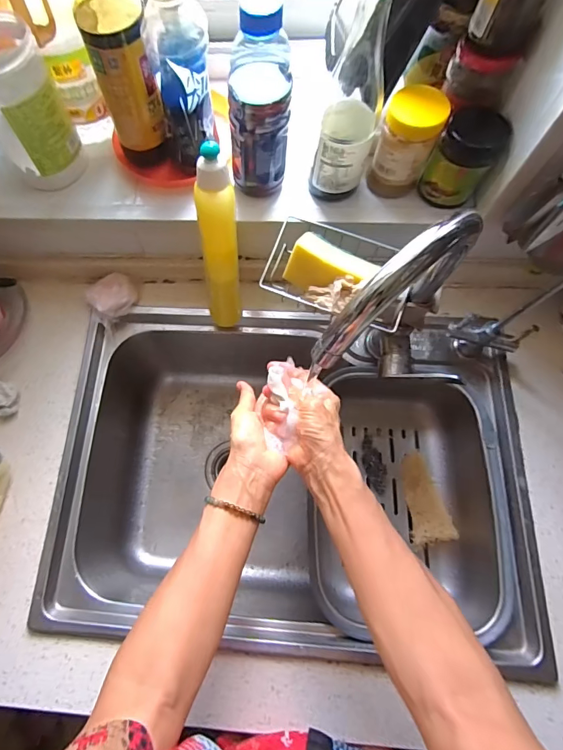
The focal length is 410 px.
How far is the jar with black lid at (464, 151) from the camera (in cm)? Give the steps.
Edges: (493, 108), (439, 208)
Actual span ≈ 13.8 cm
Span in pixels = √((493 − 439)² + (208 − 108)²) = 114 px
Depth = focal length × actual span ÷ span in pixels = 410 × 13.8 ÷ 114 = 49.6 cm
